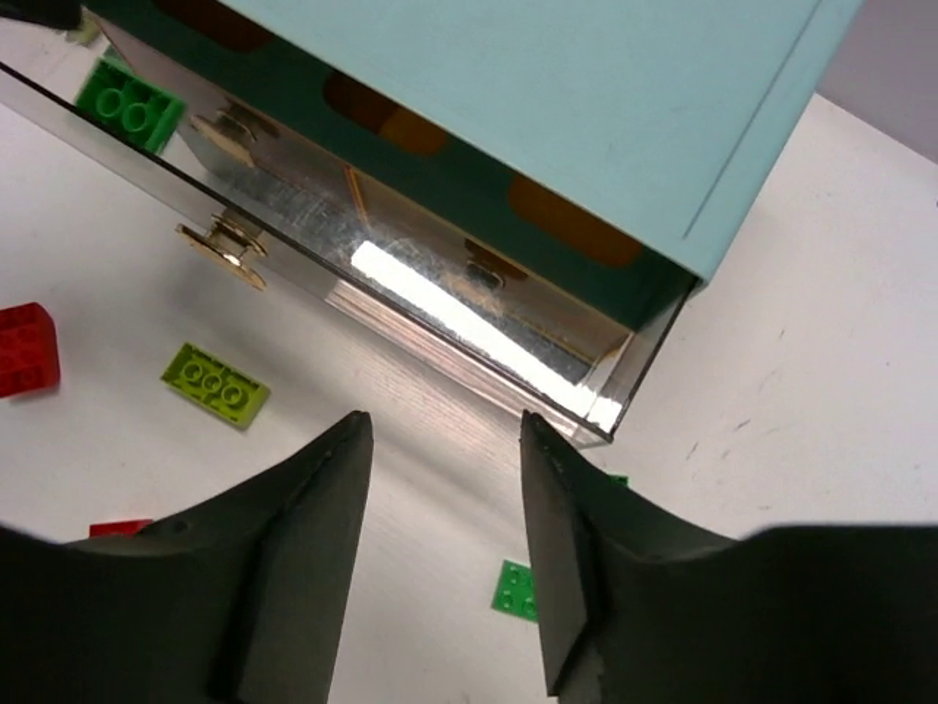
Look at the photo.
Suppose the image is mirrored top-to-bottom; is the green brick at pixel (226, 392) then positioned higher in it than the small dark green lego at pixel (132, 109)?
yes

If a banner gradually covered the image from the top down, which of the green brick at pixel (226, 392) or the small dark green lego at pixel (132, 109) would be hidden first?
the small dark green lego

To push the small dark green lego at pixel (132, 109) off the nearer of the photo's left and right edges, which side of it do I poke, left or right?
right

If the lens is focused on the small dark green lego at pixel (132, 109), should I tell the photographer to turn the focus nearer or farther to sharpen the green brick at pixel (226, 392)?
farther

